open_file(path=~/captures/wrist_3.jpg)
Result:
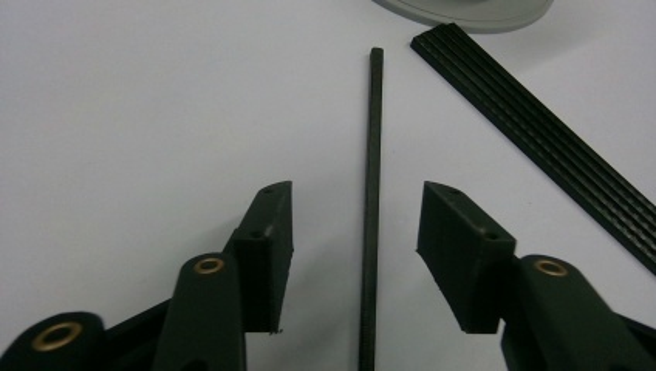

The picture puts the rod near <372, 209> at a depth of 13.4cm.
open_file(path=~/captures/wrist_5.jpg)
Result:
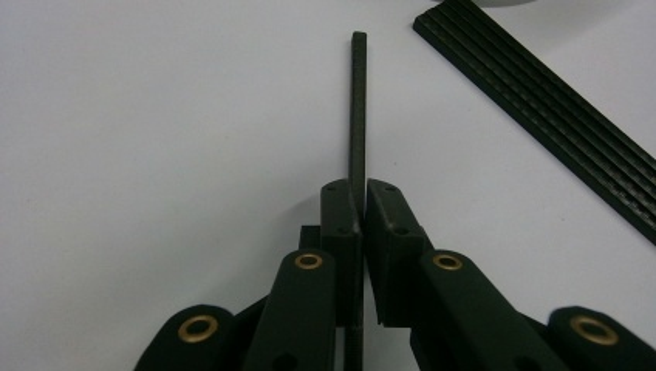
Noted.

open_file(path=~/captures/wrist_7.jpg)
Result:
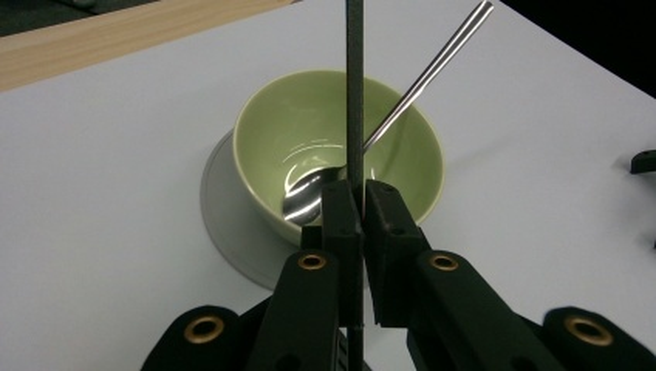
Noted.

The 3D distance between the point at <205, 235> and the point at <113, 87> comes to 15.6cm.
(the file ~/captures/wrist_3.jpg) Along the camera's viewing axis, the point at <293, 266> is 12.2cm out.
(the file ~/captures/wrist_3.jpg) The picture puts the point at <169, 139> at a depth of 14.0cm.
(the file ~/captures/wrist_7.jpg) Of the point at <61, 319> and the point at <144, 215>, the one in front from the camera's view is the point at <61, 319>.
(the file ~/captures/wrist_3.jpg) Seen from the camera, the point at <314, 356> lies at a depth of 11.0cm.
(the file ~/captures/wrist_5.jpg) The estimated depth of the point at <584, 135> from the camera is 13.1cm.
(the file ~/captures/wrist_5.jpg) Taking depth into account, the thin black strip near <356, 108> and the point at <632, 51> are 14.0cm apart.
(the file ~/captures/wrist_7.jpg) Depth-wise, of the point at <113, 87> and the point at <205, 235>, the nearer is the point at <205, 235>.
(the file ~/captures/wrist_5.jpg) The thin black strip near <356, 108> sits 12.9cm from the camera.
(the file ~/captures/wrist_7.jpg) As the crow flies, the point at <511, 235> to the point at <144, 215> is 26.9cm.
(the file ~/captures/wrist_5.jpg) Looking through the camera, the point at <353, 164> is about 11.6cm away.
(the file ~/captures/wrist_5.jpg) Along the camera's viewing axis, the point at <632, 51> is 15.8cm out.
